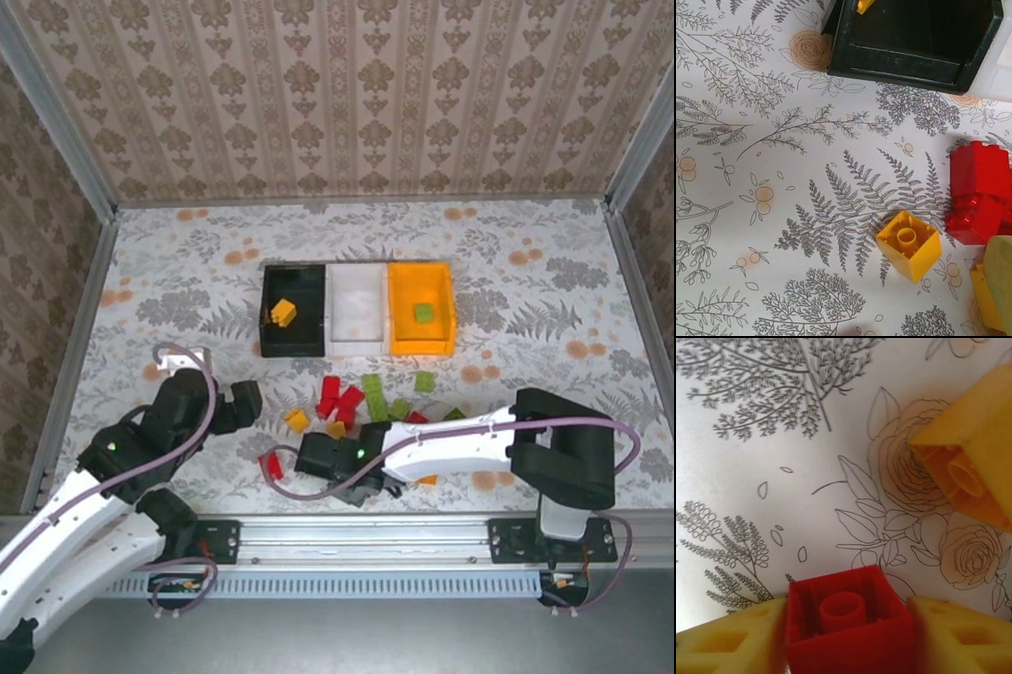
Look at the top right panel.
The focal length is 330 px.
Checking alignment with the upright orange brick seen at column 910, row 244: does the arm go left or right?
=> Right
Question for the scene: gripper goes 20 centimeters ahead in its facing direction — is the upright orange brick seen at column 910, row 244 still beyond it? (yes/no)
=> No
